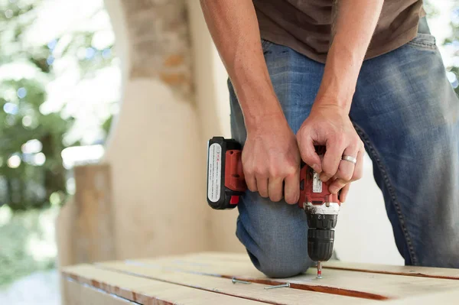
Before I go further, how long is the cordless power drill? -> ~20.8 centimeters
real length of the drill battery pack? -> ~10.9 centimeters
Next, the distance between the drill battery pack at column 224, row 173 and the cordless power drill at column 308, row 201. -> ~15.3 centimeters
What is the depth value of the drill battery pack? -> ~120.9 centimeters
